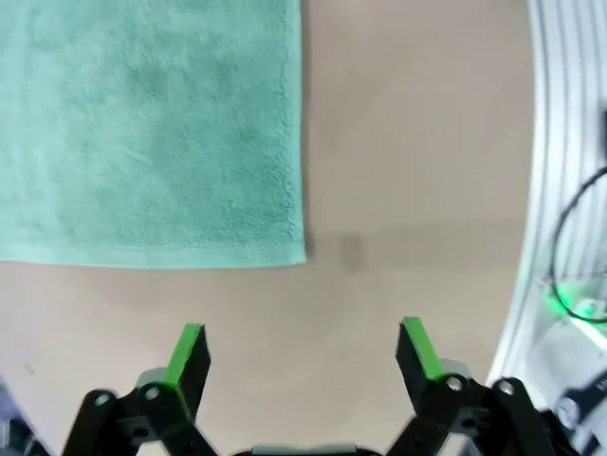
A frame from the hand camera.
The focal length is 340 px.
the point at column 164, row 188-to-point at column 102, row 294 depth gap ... 3.4 centimetres
